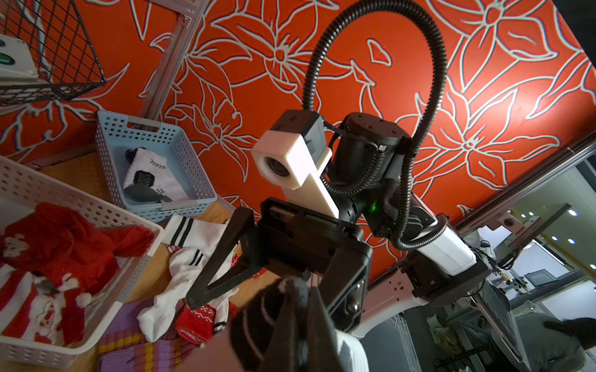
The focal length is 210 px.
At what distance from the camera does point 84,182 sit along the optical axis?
46.8cm

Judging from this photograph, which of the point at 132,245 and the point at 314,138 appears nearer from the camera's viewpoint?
the point at 314,138

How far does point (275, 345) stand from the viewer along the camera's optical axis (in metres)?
0.06

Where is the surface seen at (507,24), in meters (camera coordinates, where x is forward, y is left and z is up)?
(0.515, -0.511, 0.360)

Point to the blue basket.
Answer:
(142, 124)

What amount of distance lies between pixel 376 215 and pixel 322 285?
12.8 centimetres

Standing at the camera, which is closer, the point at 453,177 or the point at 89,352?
the point at 89,352

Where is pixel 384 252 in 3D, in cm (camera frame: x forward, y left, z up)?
(81.4, -32.4, -26.5)

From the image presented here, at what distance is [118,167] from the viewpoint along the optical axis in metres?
0.54

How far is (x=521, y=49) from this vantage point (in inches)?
20.89

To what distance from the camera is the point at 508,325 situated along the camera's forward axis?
2.023ft

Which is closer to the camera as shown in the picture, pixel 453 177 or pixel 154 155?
pixel 154 155

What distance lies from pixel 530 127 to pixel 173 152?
3.565 ft

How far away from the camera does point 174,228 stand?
0.50 metres

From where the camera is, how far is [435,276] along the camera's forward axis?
15.96 inches

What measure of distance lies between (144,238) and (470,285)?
2.045ft

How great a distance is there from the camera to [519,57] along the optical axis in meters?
0.54

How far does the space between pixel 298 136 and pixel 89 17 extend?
1.680 ft
